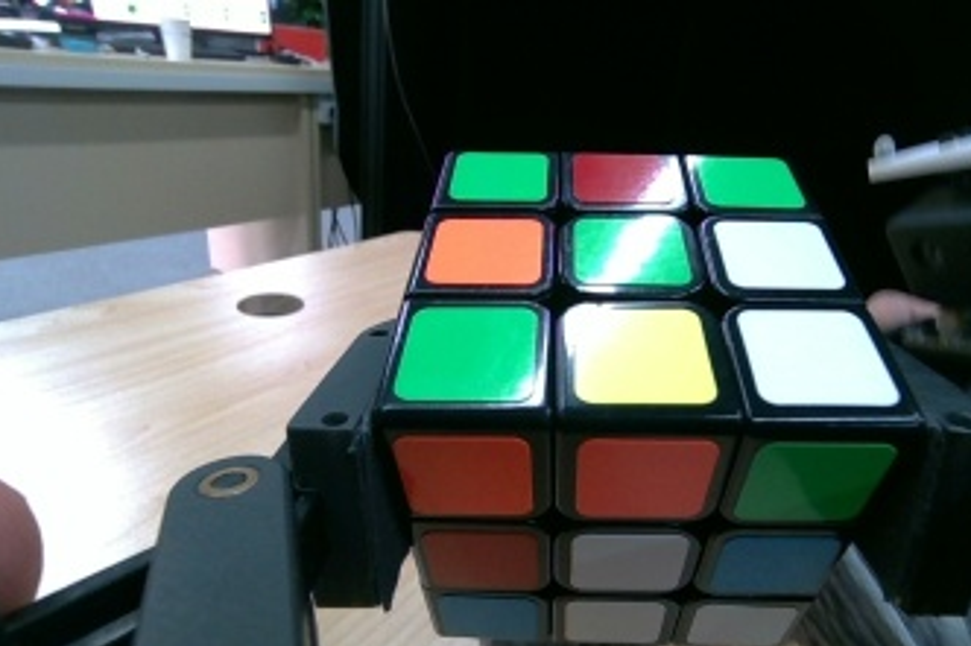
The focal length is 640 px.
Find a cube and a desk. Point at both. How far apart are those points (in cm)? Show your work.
Cube: pixel (639, 439), depth ≈ 7.1 cm
Desk: pixel (106, 133), depth ≈ 140.7 cm
Gap across the image ≈ 111.7 cm
Depth gap = 140.7 − 7.1 = 133.6 cm
Distance = √(gap across the image² + depth gap²) = √(111.7² + 133.6²) = 174.1 cm
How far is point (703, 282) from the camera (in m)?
0.085
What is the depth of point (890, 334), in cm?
20.3
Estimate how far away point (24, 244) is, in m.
1.342
